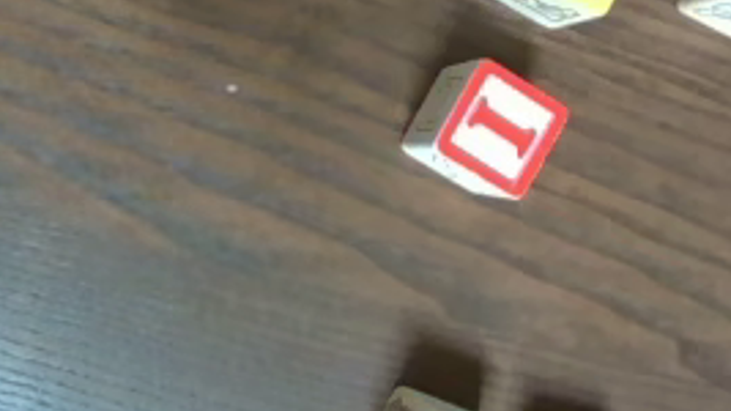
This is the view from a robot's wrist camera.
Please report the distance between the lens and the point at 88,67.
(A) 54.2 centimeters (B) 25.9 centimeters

B

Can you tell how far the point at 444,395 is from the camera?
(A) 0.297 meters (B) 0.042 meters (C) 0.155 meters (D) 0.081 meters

A

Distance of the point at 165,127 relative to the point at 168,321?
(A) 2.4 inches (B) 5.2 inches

A

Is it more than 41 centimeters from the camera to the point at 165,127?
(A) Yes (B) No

B

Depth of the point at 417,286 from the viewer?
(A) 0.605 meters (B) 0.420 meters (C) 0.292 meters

C

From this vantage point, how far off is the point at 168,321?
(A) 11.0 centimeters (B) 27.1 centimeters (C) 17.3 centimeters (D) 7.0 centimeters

B

